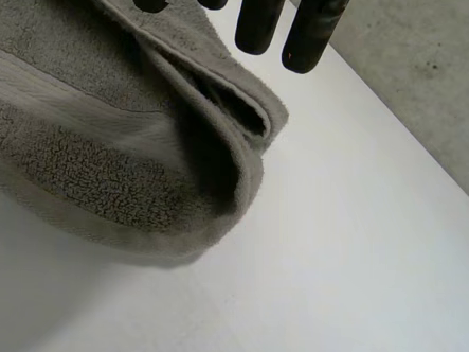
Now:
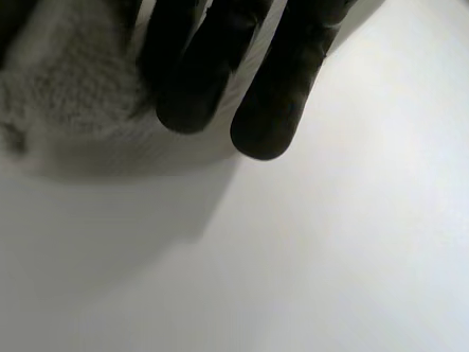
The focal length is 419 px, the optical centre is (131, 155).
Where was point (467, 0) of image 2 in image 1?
out of view
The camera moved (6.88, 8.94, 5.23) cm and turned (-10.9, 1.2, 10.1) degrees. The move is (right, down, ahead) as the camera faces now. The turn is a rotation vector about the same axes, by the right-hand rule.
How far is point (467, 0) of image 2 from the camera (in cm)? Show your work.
Same point in image 1: out of view, so can't triangulate
Estimated depth ≈ 51.6 cm
